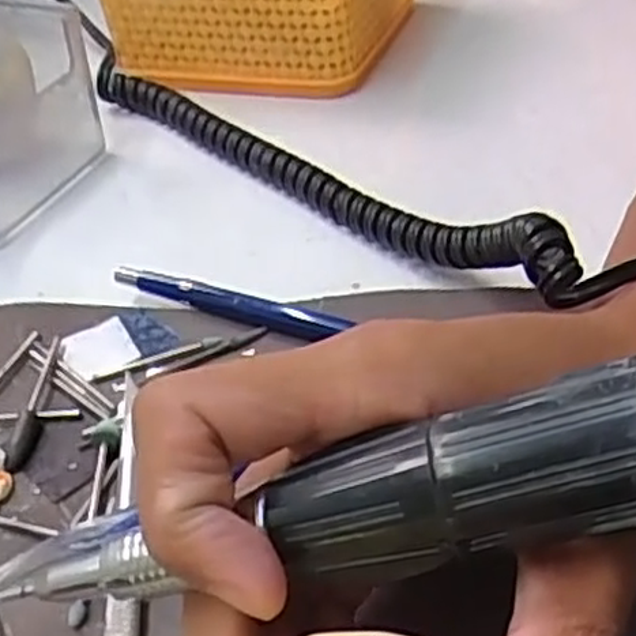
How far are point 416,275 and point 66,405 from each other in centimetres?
12.9

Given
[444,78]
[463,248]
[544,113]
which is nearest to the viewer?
[463,248]

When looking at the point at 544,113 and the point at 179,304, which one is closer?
the point at 179,304

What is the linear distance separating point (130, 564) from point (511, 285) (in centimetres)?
17.6

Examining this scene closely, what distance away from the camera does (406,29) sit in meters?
0.495

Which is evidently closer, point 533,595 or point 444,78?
point 533,595

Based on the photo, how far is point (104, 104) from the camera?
1.510 feet

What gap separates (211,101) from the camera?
0.464 metres

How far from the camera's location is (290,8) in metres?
0.427

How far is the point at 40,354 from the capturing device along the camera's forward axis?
0.308 meters

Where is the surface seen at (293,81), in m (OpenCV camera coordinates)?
(-0.010, -0.110, 0.447)

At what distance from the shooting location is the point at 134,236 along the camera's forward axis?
0.374m

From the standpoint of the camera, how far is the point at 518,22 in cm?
51.1

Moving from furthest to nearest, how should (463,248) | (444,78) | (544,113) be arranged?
(444,78), (544,113), (463,248)

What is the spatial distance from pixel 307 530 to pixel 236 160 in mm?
271

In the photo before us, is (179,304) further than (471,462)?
Yes

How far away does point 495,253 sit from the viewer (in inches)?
11.24

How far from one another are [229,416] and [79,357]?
16.6 centimetres

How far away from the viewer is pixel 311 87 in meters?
0.445

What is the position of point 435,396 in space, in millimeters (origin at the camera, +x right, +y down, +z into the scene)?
(21, 14, 161)

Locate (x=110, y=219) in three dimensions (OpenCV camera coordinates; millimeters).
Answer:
(-82, -38, 382)

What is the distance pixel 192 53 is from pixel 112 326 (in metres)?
0.193

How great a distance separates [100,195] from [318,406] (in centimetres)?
26.0
